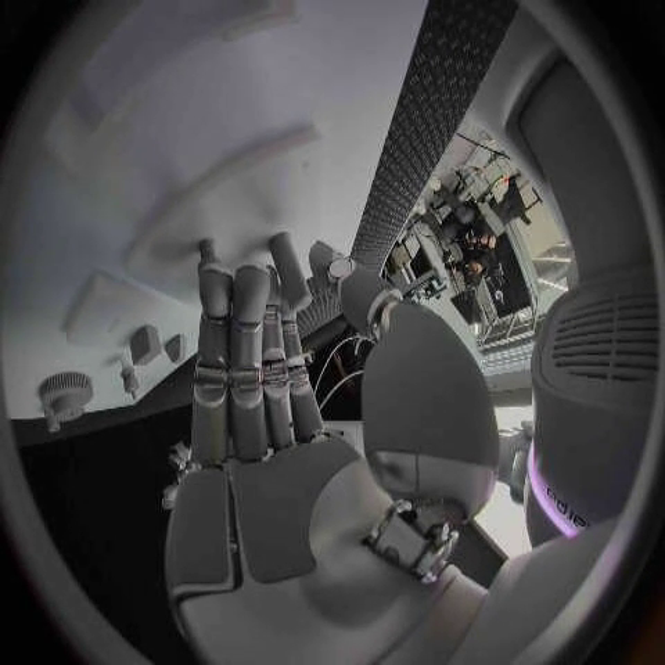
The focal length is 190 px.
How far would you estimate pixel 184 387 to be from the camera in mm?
298

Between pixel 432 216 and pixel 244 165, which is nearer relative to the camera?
pixel 244 165

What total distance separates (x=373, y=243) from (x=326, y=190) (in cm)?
16.0

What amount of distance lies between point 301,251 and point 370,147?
0.306ft

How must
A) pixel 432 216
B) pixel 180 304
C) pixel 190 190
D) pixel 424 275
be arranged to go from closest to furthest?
pixel 190 190, pixel 180 304, pixel 424 275, pixel 432 216

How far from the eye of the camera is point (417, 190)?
0.605ft

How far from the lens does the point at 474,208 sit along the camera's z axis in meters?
1.556

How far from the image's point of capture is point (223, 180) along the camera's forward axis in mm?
67

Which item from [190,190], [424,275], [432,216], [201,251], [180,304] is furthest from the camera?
[432,216]

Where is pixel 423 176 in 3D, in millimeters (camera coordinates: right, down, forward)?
(106, -138, 163)

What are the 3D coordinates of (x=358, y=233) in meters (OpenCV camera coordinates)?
(0.036, -0.093, 0.207)

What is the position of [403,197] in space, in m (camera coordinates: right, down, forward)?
(0.089, -0.126, 0.186)

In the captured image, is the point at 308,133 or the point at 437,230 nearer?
the point at 308,133

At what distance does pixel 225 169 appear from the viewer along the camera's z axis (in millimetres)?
63

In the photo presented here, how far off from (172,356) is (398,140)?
0.234 meters

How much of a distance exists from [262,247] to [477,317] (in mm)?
3128

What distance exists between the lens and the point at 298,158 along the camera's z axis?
0.081 metres

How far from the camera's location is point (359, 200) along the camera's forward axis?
0.146m

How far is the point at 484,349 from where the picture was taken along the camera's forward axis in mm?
2422

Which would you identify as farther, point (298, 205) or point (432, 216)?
point (432, 216)

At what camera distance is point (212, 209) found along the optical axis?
0.075 metres

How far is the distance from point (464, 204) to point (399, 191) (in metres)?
2.244
